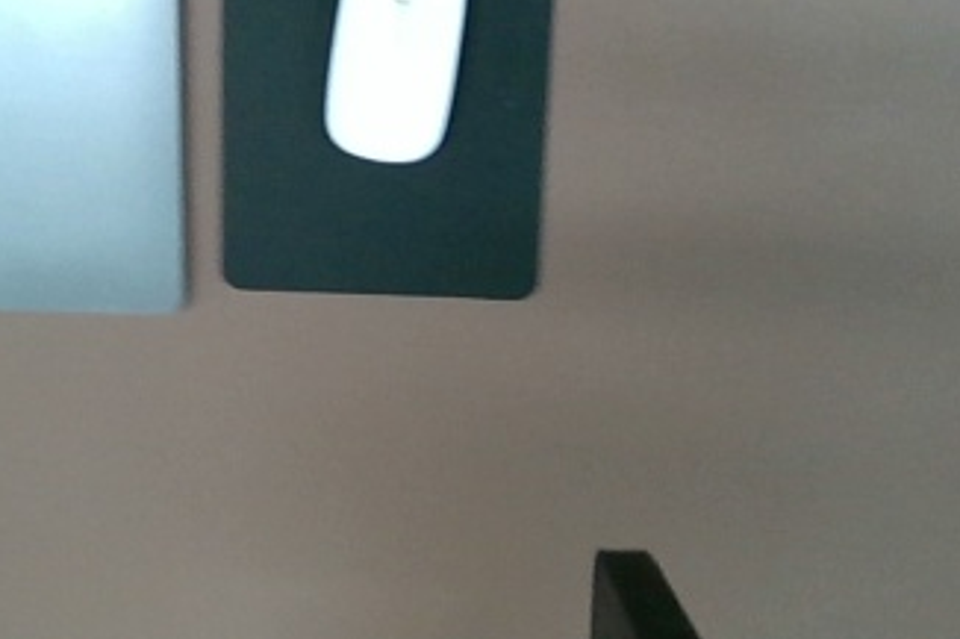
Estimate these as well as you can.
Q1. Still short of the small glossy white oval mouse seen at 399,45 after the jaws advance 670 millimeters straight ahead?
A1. No.

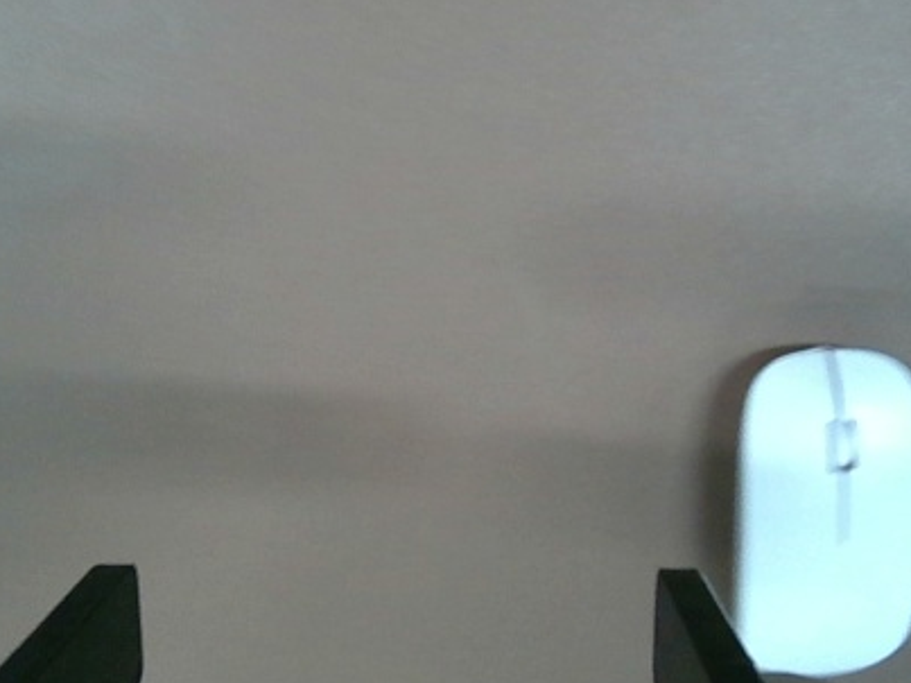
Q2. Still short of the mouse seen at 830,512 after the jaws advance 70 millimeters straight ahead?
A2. Yes.

